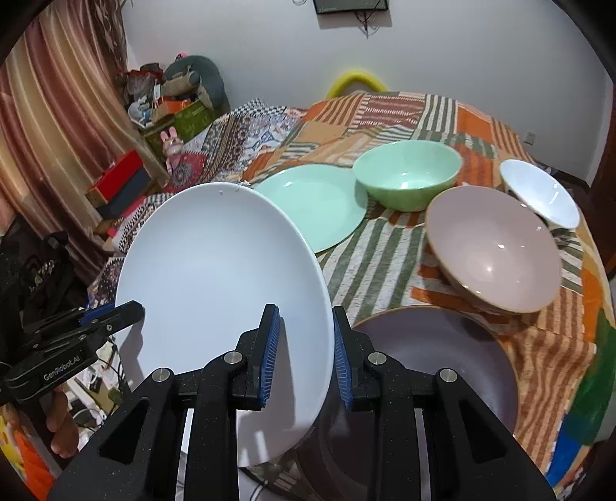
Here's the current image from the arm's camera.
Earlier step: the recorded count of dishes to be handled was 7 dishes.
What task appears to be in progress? Handling and arranging dishes
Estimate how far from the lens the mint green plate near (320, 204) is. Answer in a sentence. The mint green plate near (320, 204) is at a depth of 12.9 inches.
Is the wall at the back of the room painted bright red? No, it is not.
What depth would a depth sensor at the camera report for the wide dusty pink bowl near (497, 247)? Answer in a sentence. The camera is separated from the wide dusty pink bowl near (497, 247) by 7.5 inches.
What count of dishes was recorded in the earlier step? The recorded count was 7 dishes.
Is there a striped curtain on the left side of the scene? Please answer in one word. Yes
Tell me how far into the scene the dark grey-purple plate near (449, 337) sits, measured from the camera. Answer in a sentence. The z-distance from the camera to the dark grey-purple plate near (449, 337) is 6.4 inches.
